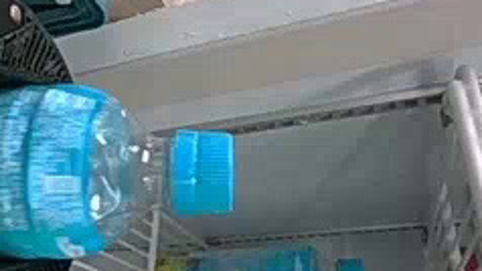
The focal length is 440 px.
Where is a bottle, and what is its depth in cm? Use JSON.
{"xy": [19, 172], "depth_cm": 13.9}
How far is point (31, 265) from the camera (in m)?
0.15
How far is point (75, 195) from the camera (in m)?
0.14
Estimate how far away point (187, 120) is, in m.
0.33
